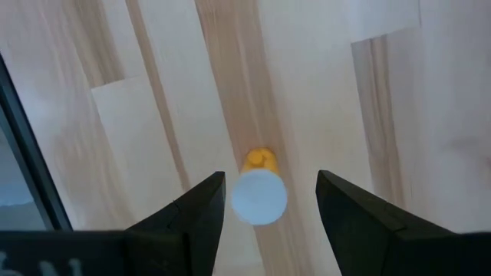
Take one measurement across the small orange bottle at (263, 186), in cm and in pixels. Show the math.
Actual size: about 2.4 cm
Endpoints: (234, 186), (285, 186)
Size in pixels = 285 - 234 = 51 px
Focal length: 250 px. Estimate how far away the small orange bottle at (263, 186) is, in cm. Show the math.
Distance = focal length * actual size / size in pixels = 250 * 2.4 / 51 = 11.8 cm
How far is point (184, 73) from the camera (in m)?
0.17
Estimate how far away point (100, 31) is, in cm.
16.4
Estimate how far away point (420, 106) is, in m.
0.16
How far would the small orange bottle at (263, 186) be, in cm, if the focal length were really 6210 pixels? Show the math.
Distance = focal length * actual size / size in pixels = 6210 * 2.4 / 51 = 292.2 cm
